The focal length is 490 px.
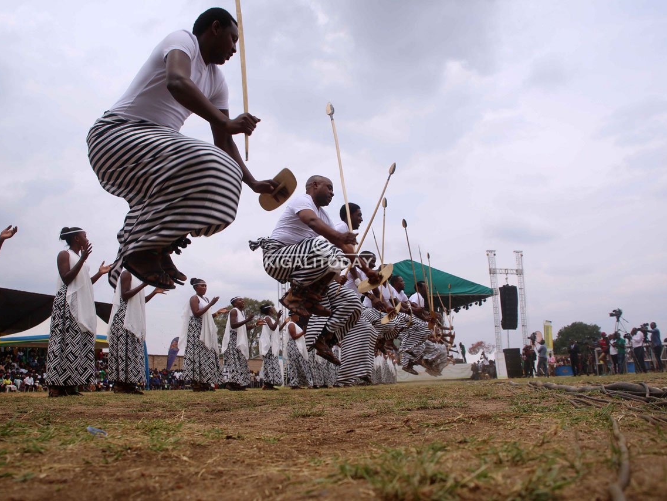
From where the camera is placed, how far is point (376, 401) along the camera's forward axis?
387 cm

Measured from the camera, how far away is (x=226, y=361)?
10.4m

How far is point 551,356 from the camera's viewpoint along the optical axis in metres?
23.2

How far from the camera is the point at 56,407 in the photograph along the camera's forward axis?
3.43 metres

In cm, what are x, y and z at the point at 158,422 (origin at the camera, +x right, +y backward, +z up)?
(-79, -217, -77)

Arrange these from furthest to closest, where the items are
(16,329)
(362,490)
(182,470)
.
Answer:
(16,329) > (182,470) > (362,490)

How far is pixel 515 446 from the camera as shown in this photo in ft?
4.18

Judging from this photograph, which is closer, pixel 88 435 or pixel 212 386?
pixel 88 435

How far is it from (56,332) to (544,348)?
1884cm

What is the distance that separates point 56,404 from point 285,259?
2.30 meters

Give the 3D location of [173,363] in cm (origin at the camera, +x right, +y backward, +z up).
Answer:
(-788, -2386, -557)

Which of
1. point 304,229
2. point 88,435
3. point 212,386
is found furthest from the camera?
point 212,386

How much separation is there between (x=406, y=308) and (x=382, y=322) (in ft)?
8.18

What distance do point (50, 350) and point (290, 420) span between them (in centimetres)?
463

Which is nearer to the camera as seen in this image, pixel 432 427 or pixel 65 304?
pixel 432 427

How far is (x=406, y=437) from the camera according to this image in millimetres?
1801

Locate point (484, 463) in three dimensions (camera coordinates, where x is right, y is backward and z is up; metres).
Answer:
(0.35, -1.14, -0.50)

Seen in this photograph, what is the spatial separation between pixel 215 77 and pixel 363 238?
2913mm

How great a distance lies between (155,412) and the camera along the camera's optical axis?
3090mm

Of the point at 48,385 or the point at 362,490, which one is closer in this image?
the point at 362,490

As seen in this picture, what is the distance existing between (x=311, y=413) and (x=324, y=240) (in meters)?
2.24

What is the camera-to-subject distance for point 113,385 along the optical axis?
7231mm

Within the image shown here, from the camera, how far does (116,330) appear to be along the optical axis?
7.21 metres
